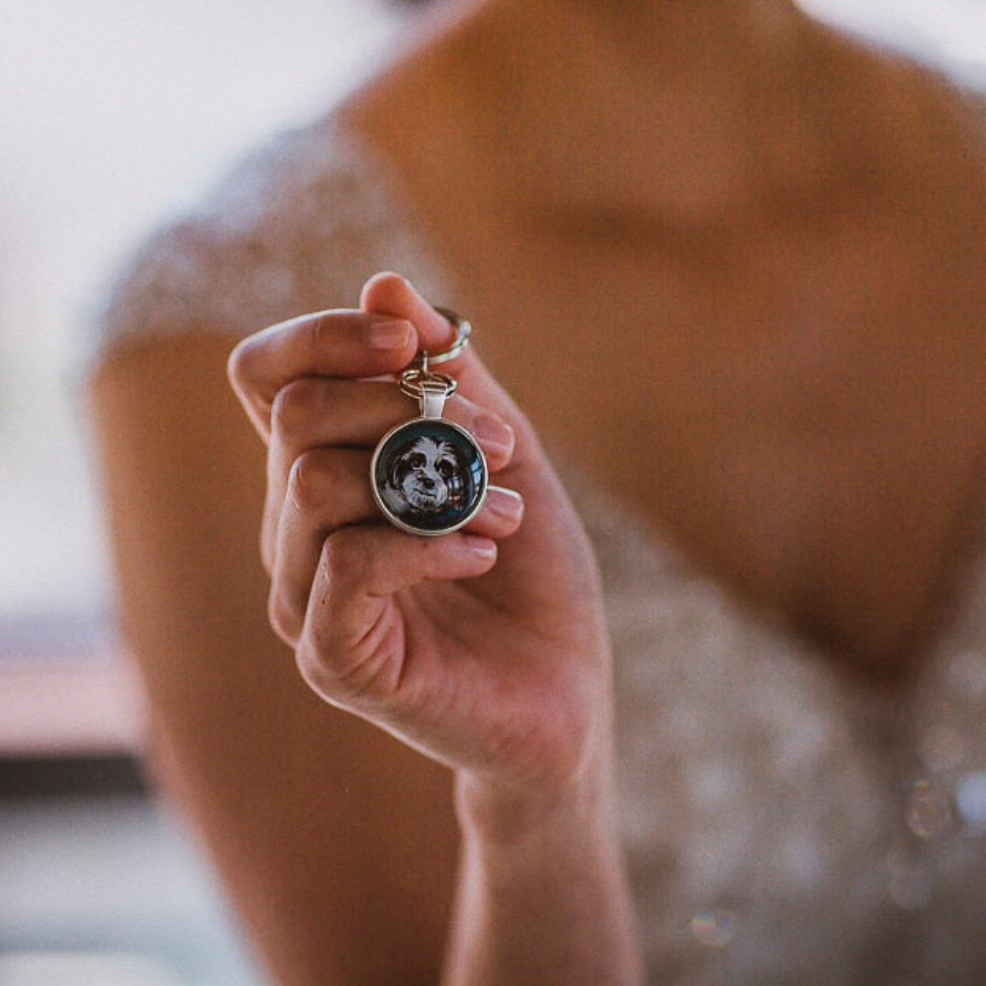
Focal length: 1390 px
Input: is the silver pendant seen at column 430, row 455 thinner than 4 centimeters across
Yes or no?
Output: yes
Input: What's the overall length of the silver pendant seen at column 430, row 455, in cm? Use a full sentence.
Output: The true length of the silver pendant seen at column 430, row 455, not its pixel size, is 5.3 centimeters.
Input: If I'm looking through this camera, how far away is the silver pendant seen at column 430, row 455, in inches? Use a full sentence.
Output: The silver pendant seen at column 430, row 455 has a depth from the camera of 12.7 inches.
